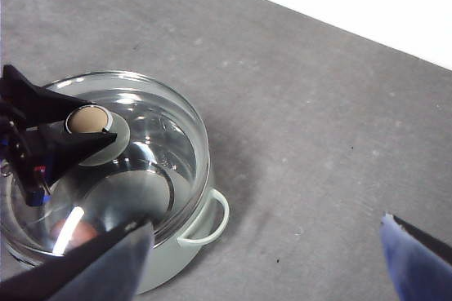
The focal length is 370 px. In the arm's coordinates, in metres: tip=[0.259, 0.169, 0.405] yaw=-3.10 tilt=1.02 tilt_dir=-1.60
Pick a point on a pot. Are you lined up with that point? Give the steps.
Pot: at (176, 262)
Spot straight below the gripper: below the picture
Error right in the picture: about -0.068 m
Error up in the picture: about 0.095 m
Picture right, in the arm's axes = (cos(yaw), sin(yaw)) = (cos(-3.10), sin(-3.10)) = (-0.999, -0.042)
Picture up, in the arm's axes = (-sin(yaw), cos(yaw)) = (0.042, -0.999)
Move = error right * picture right + error up * picture up = -0.068 * (-0.999, -0.042) + 0.095 * (0.042, -0.999) = (0.072, -0.092) m
Target = tip + move = (0.259, 0.169) + (0.072, -0.092) = (0.331, 0.077) m
Length of the move = sqrt(0.072^2 + (-0.092)^2) = 0.117 m
Lined up (within 0.02 m)? 0.117 >= 0.02, so no
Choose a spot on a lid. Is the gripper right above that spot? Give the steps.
Lid: at (156, 143)
Spot straight below the gripper: below the picture
Error right in the picture: about -0.120 m
Error up in the picture: about 0.259 m
Picture right, in the arm's axes = (cos(yaw), sin(yaw)) = (cos(-3.10), sin(-3.10)) = (-0.999, -0.042)
Picture up, in the arm's axes = (-sin(yaw), cos(yaw)) = (0.042, -0.999)
Move = error right * picture right + error up * picture up = -0.120 * (-0.999, -0.042) + 0.259 * (0.042, -0.999) = (0.131, -0.254) m
Target = tip + move = (0.259, 0.169) + (0.131, -0.254) = (0.390, -0.085) m
Length of the move = sqrt(0.131^2 + (-0.254)^2) = 0.286 m
Lined up (within 0.02 m)? 0.286 >= 0.02, so no
